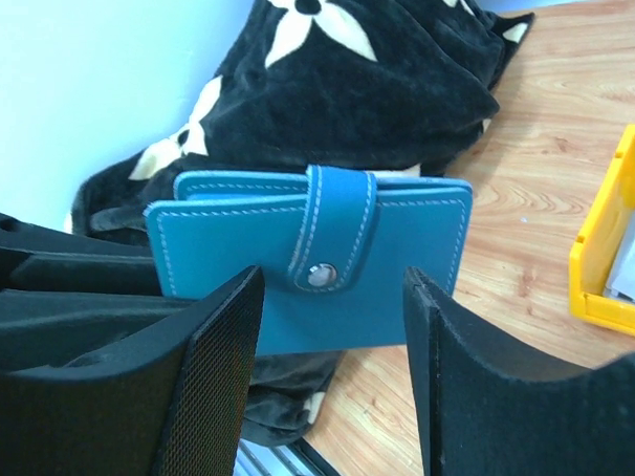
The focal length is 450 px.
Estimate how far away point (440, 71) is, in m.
0.518
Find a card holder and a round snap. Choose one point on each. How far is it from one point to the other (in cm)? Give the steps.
Card holder: pixel (331, 226), depth ≈ 13.7 cm
Round snap: pixel (323, 272), depth ≈ 14.5 cm
Offset across the image ≈ 1.5 cm
Depth offset = 14.5 - 13.7 = 0.8 cm
Total distance = √(offset across the image² + depth offset²) = √(1.5² + 0.8²) = 1.7 cm
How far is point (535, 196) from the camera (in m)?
0.528
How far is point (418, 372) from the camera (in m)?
0.111
